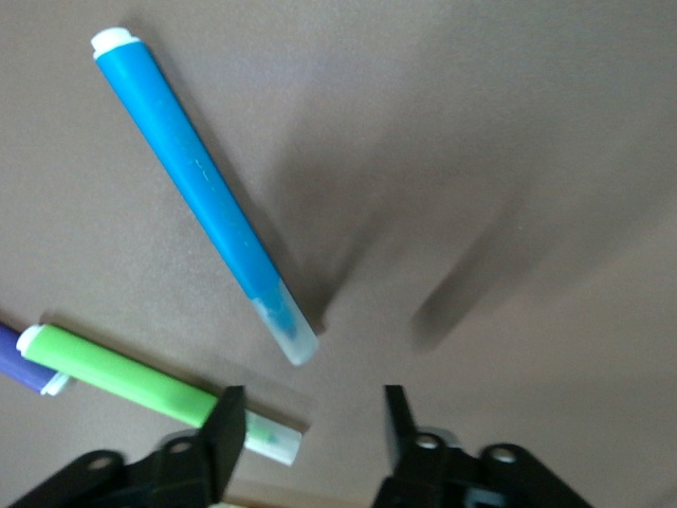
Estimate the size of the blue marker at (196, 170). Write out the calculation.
Real size ≈ 13.5 cm
Endpoints: (105, 30), (313, 351)
Apparent size = √((313 − 105)² + (351 − 30)²) = 382 px
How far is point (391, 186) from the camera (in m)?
0.15
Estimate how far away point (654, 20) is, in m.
0.12
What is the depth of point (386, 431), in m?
0.15
